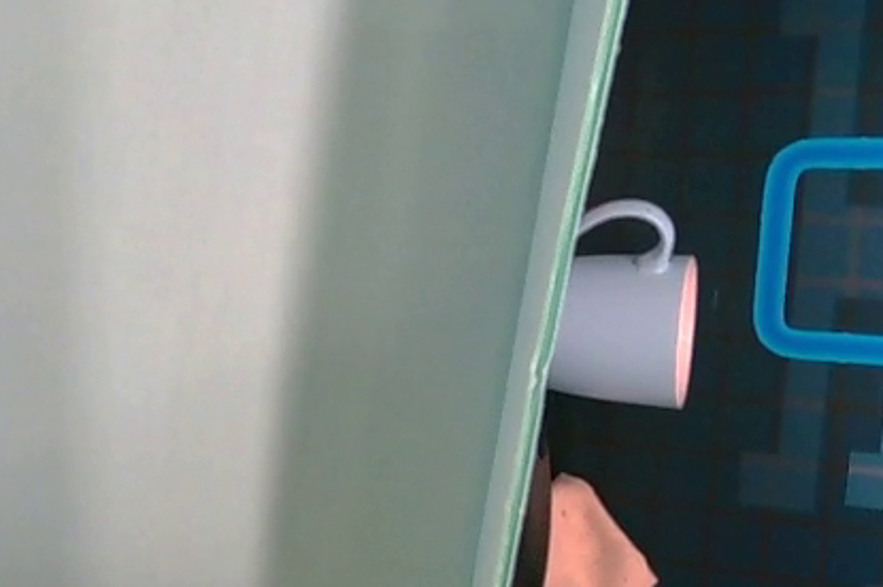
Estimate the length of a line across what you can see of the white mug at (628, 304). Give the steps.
True span ~ 10.7 cm
Edge pixels: (615, 401), (643, 201)
Span in pixels = sqrt((643 - 615)**2 + (401 - 201)**2) = 202 px
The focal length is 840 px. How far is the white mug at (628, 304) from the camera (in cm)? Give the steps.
Depth = focal length * true span / span in pixels = 840 * 10.7 / 202 = 44.5 cm
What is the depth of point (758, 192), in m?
0.512
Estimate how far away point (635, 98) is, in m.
0.530
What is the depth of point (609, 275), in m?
0.438
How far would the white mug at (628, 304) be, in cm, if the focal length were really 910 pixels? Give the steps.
Depth = focal length * true span / span in pixels = 910 * 10.7 / 202 = 48.2 cm
